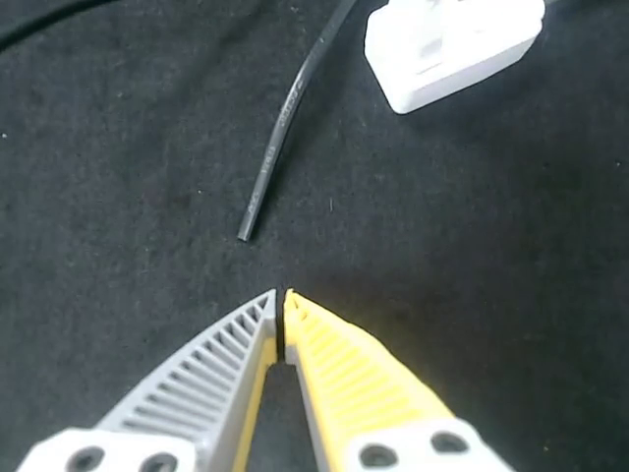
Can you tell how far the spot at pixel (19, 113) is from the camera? approximately 16 centimetres
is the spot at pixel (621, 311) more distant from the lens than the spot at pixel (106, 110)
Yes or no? no
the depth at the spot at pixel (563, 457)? approximately 13 centimetres
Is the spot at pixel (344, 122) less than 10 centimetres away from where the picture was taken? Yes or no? no
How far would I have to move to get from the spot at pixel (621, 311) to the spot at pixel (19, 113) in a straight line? approximately 22 centimetres
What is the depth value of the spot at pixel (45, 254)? approximately 15 centimetres
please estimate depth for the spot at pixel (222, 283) approximately 15 centimetres
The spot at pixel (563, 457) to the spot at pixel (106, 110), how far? approximately 19 centimetres
